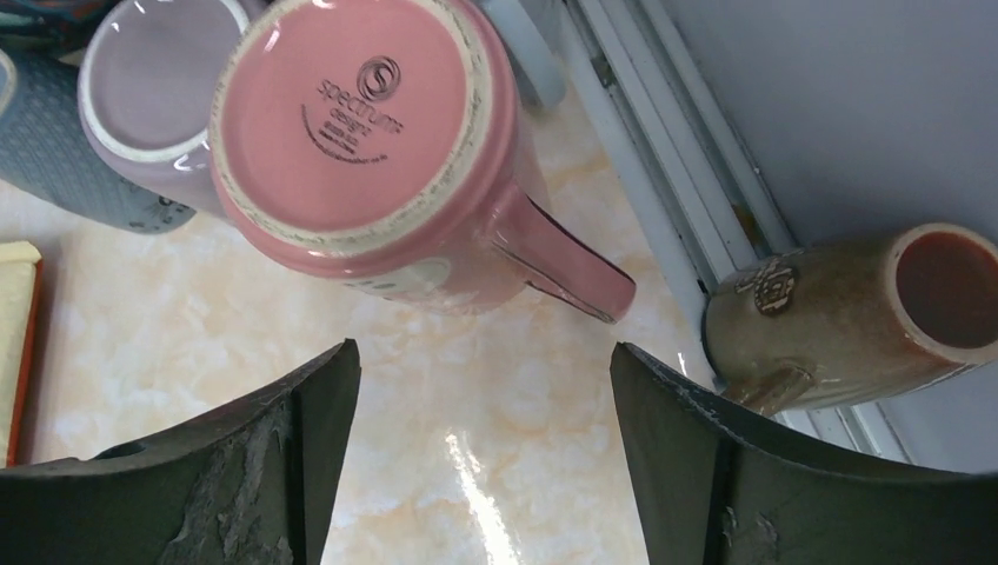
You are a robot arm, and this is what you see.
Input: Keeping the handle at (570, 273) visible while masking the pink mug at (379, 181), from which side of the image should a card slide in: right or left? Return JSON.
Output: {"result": "left"}
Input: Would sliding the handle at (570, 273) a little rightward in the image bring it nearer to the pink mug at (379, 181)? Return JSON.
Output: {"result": "no"}
